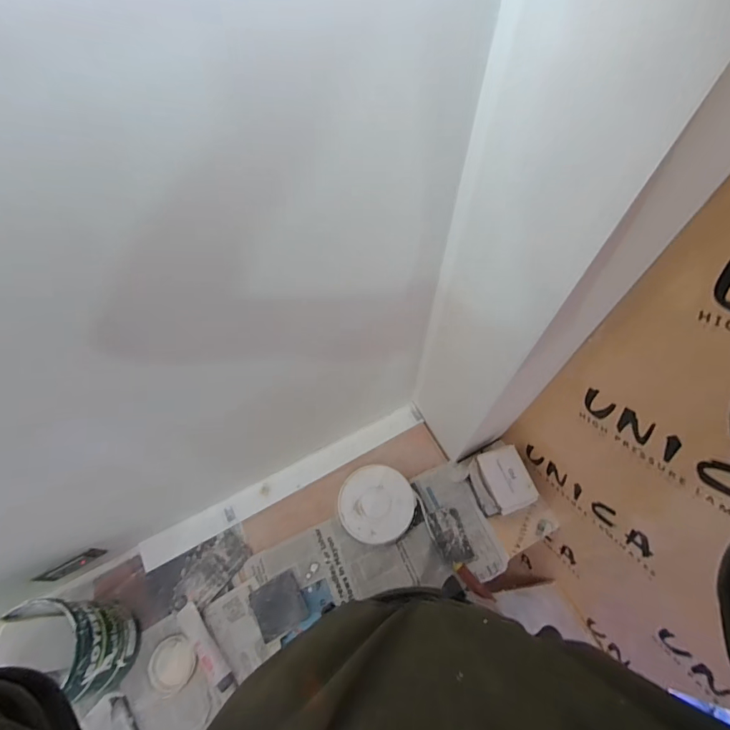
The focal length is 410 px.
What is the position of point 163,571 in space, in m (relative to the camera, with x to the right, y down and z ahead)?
(-0.438, 0.449, 0.900)

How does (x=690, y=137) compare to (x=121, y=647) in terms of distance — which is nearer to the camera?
(x=690, y=137)

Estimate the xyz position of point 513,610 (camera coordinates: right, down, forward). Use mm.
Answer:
(476, 786, 1328)

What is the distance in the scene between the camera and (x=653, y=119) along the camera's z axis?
11.24 inches

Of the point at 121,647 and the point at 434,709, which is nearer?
the point at 434,709

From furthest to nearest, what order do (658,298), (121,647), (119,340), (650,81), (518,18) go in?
1. (121,647)
2. (119,340)
3. (658,298)
4. (518,18)
5. (650,81)

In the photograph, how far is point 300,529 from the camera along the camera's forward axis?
95.2cm

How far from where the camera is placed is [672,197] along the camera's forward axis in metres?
0.34

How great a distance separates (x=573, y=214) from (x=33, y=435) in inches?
28.43

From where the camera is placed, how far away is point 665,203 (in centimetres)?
34.1

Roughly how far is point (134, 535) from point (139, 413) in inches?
13.44

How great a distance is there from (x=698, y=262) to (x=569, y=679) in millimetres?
412

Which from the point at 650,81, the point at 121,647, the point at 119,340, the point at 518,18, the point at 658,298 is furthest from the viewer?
the point at 121,647

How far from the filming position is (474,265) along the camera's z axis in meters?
0.55

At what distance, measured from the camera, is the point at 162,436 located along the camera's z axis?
0.80m

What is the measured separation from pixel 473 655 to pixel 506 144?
18.37 inches

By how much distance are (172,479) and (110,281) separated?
43.0 centimetres

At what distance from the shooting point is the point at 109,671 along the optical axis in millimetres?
747

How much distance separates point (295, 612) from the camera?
850 mm

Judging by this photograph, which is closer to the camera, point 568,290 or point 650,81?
point 650,81

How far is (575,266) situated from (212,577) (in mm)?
908

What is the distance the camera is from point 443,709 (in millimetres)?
284

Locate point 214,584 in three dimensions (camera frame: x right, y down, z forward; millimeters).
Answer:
(-321, 468, 884)
